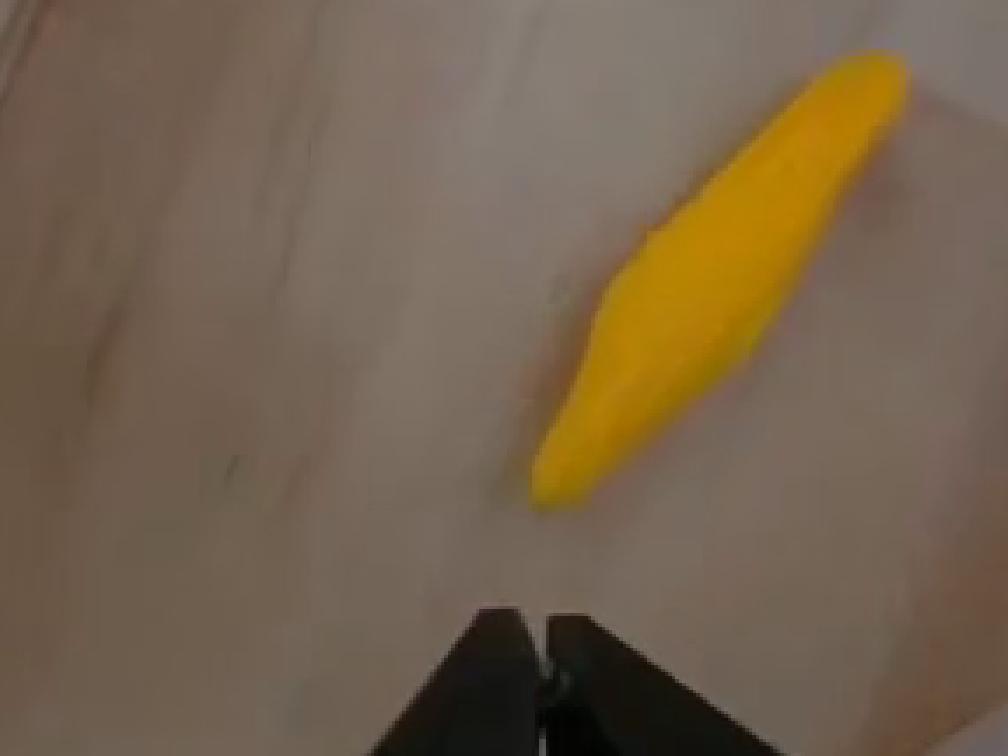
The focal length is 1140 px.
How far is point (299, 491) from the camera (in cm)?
12.7
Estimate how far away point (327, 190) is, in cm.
12.5
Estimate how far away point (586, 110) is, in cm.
13.2
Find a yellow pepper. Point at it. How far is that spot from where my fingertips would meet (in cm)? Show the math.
Where the fingertips would meet: at (537, 677), depth ~ 11.0 cm
Yellow pepper: at (715, 274), depth ~ 12.6 cm
Forward = object depth - fingertip depth = 12.6 - 11.0 = 1.6 cm
Right of the fingertips ~ 2.2 cm
Down from the fingertips ~ -4.2 cm
Distance = sqrt(forward**2 + right**2 + down**2) = sqrt(1.6**2 + 2.2**2 + (-4.2)**2) = 5.0 cm
